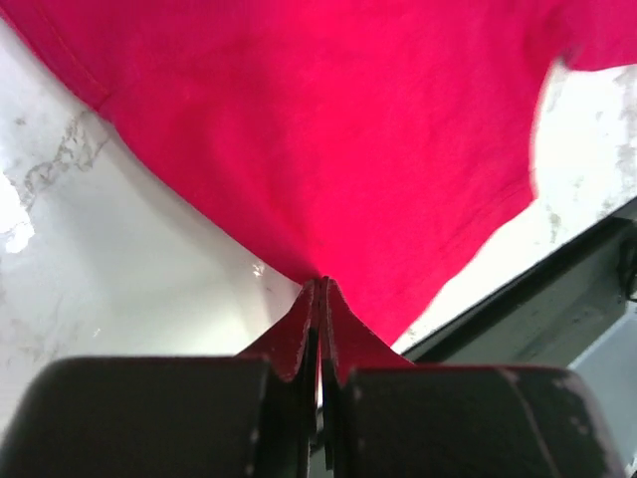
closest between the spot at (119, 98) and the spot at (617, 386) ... the spot at (119, 98)
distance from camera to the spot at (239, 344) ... 17 cm
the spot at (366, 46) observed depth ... 16 cm
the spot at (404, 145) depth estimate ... 18 cm
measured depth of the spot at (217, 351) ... 16 cm
